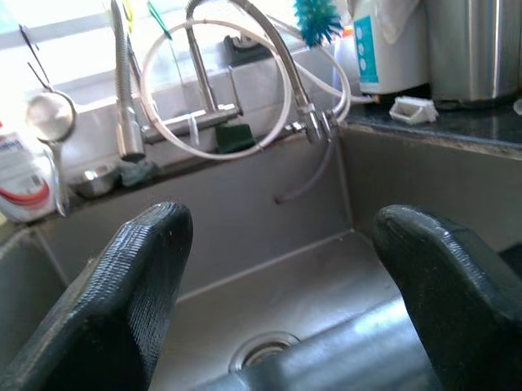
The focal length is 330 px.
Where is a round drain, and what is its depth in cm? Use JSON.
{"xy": [263, 346], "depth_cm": 44.9}
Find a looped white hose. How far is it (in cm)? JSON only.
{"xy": [145, 90], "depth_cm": 48.0}
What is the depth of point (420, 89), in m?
0.50
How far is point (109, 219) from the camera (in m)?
0.50
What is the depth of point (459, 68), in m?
0.41
